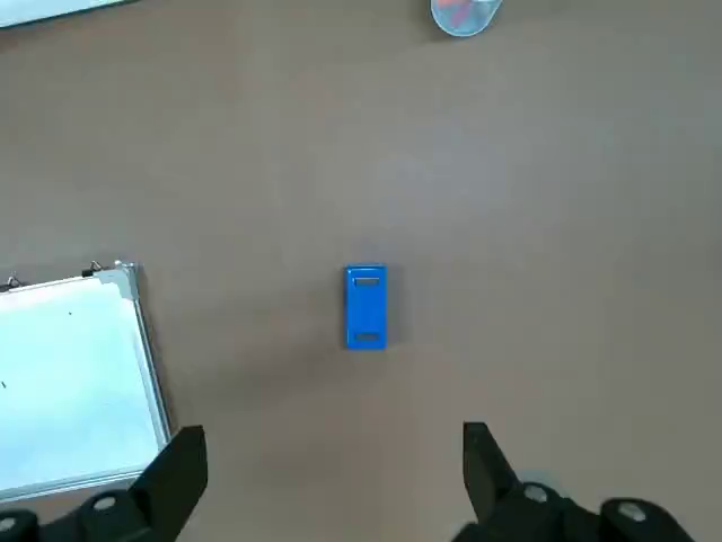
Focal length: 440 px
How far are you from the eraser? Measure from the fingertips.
40.3 cm
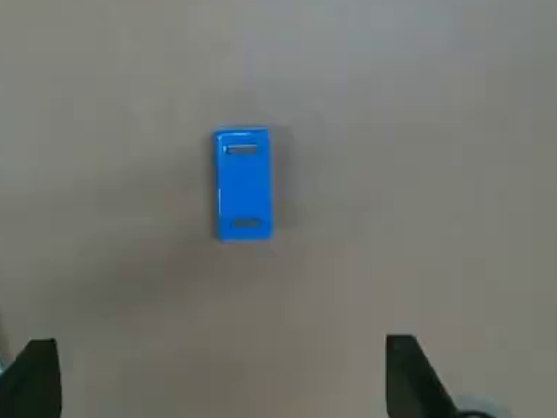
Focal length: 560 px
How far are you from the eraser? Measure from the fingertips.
38.3 cm
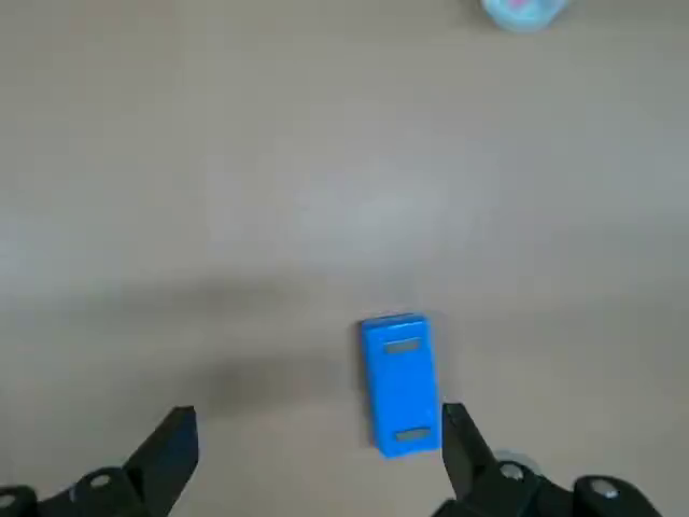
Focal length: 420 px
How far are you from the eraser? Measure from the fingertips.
19.6 cm
